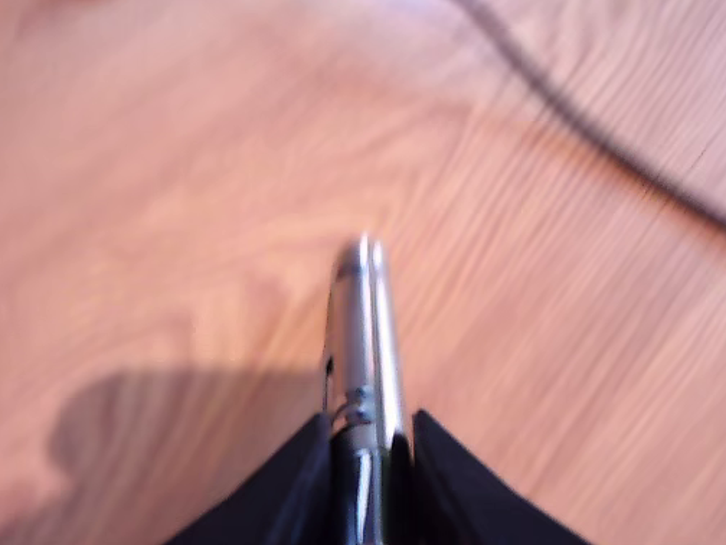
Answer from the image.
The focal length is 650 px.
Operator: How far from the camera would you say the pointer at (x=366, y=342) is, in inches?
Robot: 6.0 inches
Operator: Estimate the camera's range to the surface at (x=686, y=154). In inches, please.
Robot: 9.2 inches
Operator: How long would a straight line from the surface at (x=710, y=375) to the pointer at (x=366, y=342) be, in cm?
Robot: 10.9 centimetres
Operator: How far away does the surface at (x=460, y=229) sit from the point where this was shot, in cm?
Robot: 21.9 centimetres
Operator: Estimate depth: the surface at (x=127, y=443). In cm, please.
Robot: 18.2 centimetres
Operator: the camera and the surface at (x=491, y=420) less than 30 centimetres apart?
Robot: Yes
